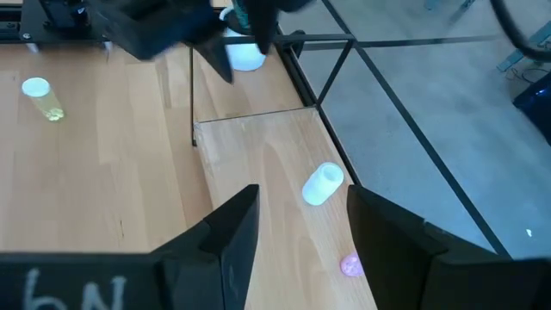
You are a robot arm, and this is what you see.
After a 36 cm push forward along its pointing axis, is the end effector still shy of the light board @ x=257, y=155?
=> no
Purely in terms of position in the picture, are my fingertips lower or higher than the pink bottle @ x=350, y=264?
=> The fingertips are higher in the picture.
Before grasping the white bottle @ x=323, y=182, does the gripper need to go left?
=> no
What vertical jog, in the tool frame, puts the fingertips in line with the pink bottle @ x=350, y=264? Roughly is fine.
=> In the tool frame, the vertical correction needed to align with the pink bottle @ x=350, y=264 is 18 cm down.
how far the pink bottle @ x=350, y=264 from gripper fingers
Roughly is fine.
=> Looks like 25 cm.
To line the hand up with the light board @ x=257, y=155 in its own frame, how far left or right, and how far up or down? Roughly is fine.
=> In the tool frame, pointing the fingers straight at the light board @ x=257, y=155 calls for a shift of 3 cm left and 8 cm down.
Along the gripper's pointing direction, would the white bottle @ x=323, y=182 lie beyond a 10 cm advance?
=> yes
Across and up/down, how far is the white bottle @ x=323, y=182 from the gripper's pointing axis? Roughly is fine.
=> The gripper should go 5 cm right and 9 cm down.
